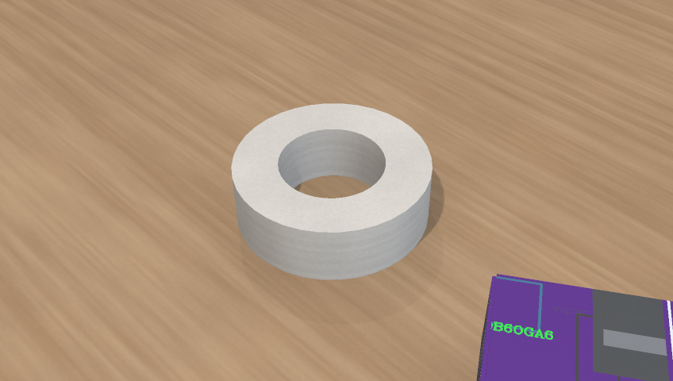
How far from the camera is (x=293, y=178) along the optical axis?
0.848ft

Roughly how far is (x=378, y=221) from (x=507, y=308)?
4.7cm

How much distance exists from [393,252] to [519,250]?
38 mm

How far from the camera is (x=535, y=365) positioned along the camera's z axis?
0.177m

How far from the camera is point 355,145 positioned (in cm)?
25.5

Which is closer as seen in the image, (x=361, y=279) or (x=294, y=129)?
(x=361, y=279)

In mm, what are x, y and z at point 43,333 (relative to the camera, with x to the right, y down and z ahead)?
(-79, 38, 218)

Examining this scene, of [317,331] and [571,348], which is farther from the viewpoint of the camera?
[317,331]

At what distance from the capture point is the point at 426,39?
1.075ft

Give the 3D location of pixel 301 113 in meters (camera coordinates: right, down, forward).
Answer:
(-0.011, -0.025, 0.259)

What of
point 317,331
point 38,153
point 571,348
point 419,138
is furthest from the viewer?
point 38,153

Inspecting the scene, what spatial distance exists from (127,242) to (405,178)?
0.085m

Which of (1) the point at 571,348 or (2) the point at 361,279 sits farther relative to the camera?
(2) the point at 361,279

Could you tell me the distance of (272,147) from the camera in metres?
0.246

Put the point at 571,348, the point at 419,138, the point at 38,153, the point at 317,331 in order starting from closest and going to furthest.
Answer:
the point at 571,348
the point at 317,331
the point at 419,138
the point at 38,153

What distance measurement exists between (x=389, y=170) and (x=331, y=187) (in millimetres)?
29

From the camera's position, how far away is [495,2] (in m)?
0.349

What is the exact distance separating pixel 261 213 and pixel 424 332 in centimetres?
5.5

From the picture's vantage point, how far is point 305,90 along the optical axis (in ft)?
0.989

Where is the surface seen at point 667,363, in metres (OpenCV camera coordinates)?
(0.072, 0.038, 0.177)

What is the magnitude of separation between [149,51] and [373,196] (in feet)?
0.454

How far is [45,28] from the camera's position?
337mm

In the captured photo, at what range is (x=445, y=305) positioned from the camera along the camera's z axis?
0.734 ft
